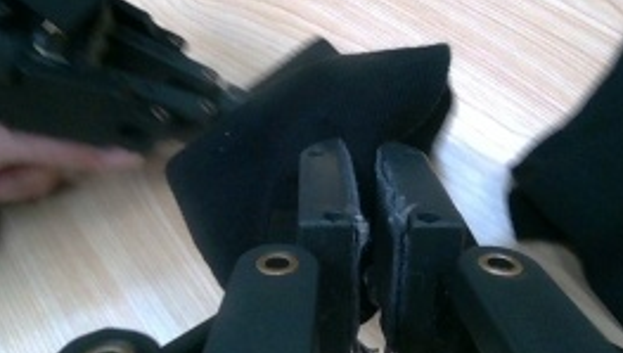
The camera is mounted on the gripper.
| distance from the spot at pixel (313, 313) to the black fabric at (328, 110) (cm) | 9.9 |
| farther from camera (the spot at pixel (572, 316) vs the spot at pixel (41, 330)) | spot at pixel (41, 330) |
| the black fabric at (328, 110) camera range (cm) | 15.5 |
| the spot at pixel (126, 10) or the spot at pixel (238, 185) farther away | spot at pixel (126, 10) |
